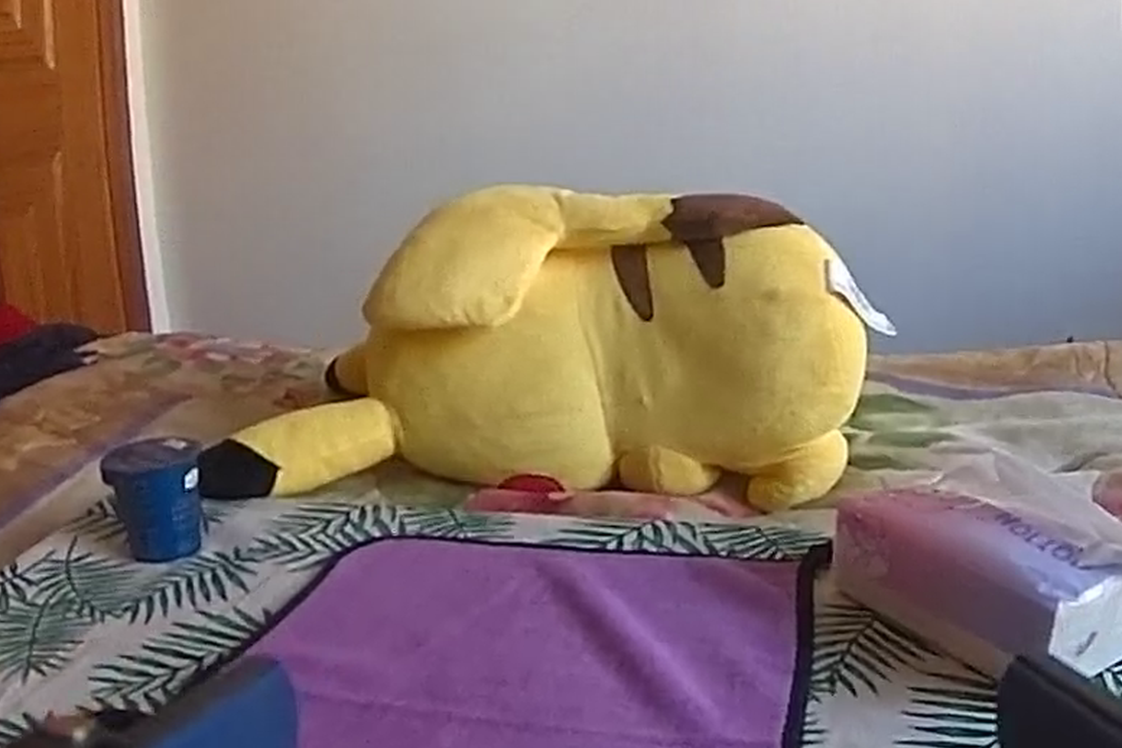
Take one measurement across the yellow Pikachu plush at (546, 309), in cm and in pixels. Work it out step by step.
Real size ≈ 21.7 cm
Endpoints: (543, 476), (549, 188)
Apparent size = sqrt((549 - 543)^2 + (476 - 188)^2) = 288 px
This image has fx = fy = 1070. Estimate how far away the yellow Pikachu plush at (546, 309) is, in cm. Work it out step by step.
Distance from the camera = focal length * real size / apparent size = 1070 * 21.7 / 288 = 80.6 cm
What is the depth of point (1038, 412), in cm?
90.3
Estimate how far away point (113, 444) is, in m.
0.838
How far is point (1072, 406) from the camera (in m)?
0.916
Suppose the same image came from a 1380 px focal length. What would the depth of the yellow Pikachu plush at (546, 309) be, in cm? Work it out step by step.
Distance from the camera = focal length * real size / apparent size = 1380 * 21.7 / 288 = 104.0 cm
